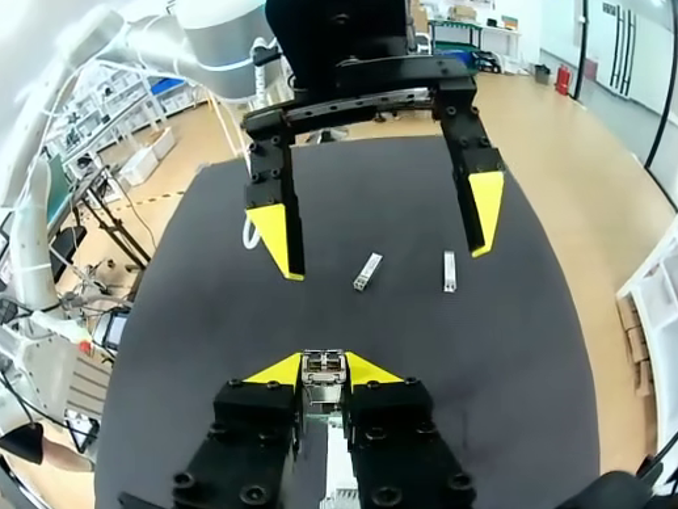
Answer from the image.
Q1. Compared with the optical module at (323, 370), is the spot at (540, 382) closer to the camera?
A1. Nope

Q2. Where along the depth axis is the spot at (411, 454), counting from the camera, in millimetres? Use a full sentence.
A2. The distance from the camera to the spot at (411, 454) is 61 mm.

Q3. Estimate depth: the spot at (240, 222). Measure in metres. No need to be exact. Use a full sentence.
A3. In this image, the depth of the spot at (240, 222) is roughly 0.45 m.

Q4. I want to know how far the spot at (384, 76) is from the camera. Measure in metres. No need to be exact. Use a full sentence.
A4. The spot at (384, 76) is at a depth of 0.12 m.

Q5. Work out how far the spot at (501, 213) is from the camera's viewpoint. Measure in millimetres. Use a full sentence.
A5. In camera coordinates, the spot at (501, 213) has a depth of 384 mm.

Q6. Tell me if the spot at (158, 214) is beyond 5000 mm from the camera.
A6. Nope

